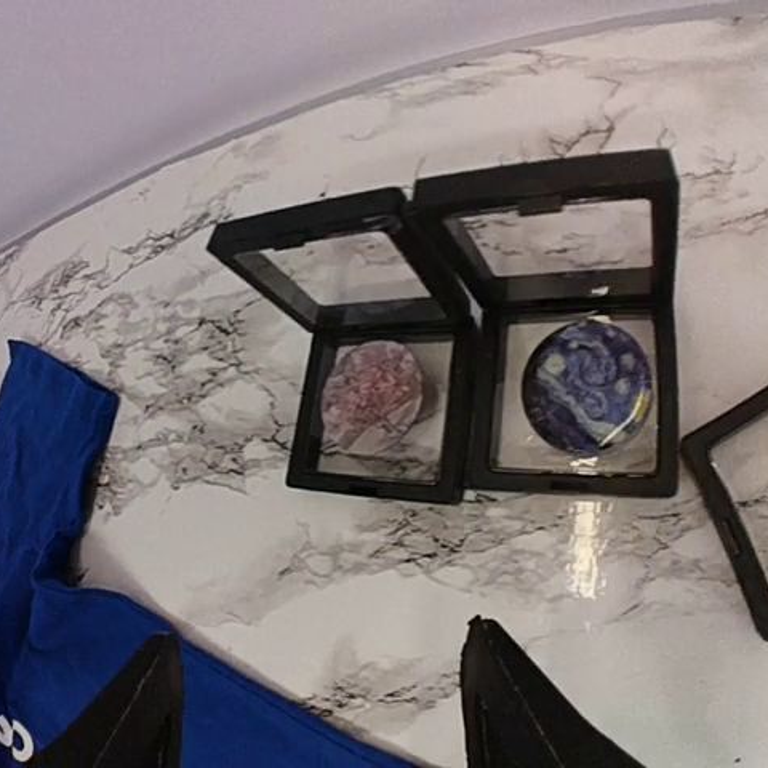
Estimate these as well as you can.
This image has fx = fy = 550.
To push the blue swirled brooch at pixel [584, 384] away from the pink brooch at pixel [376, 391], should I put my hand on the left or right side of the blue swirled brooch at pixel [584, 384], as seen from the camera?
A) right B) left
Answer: B
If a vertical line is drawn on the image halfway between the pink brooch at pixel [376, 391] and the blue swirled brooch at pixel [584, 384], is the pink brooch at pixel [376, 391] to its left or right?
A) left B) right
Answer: A
